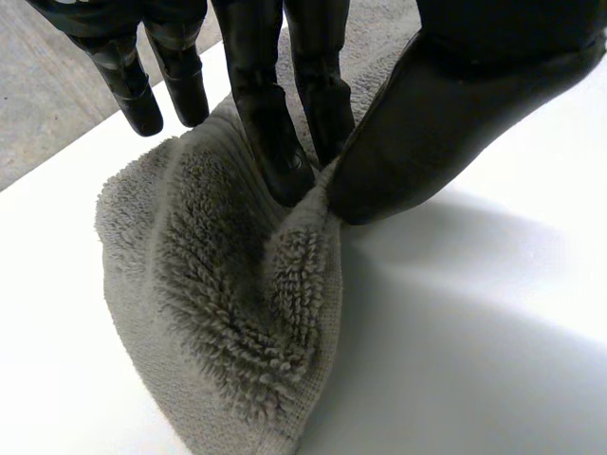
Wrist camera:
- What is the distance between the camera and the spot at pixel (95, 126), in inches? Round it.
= 22
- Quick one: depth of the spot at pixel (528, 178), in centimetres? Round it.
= 19
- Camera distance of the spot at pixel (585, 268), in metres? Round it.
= 0.15
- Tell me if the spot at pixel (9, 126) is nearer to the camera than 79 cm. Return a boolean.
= True
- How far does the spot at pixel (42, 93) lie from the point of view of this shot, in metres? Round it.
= 0.52
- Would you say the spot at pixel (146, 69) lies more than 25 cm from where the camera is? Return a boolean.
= True
